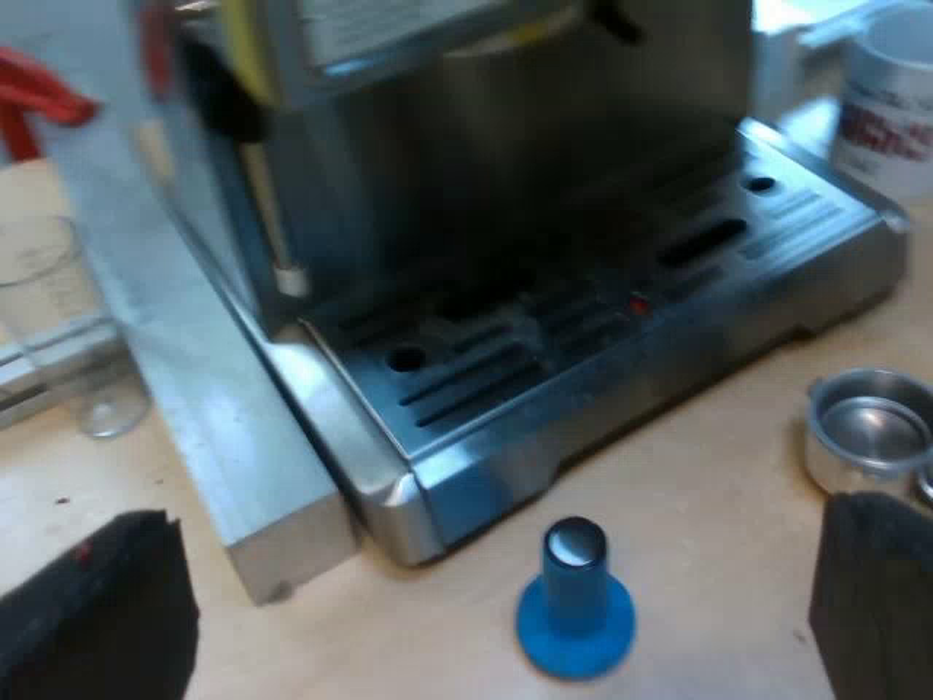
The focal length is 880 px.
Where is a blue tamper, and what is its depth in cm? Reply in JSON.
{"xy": [575, 620], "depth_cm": 34.8}
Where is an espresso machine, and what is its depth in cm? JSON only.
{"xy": [493, 226], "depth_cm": 47.9}
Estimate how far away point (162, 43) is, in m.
0.347
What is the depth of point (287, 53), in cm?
24.6
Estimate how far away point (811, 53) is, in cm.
64.8
